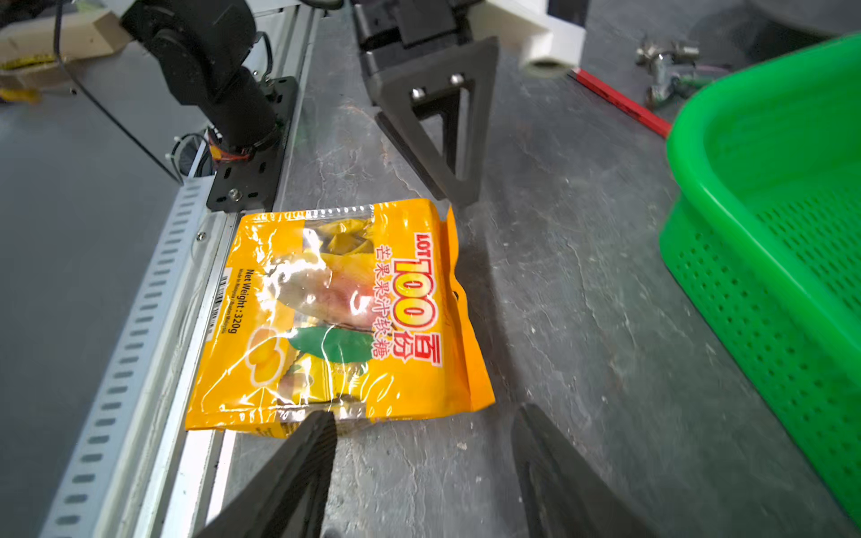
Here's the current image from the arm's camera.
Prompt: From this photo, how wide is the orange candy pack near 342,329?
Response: The breadth of the orange candy pack near 342,329 is about 6.3 inches.

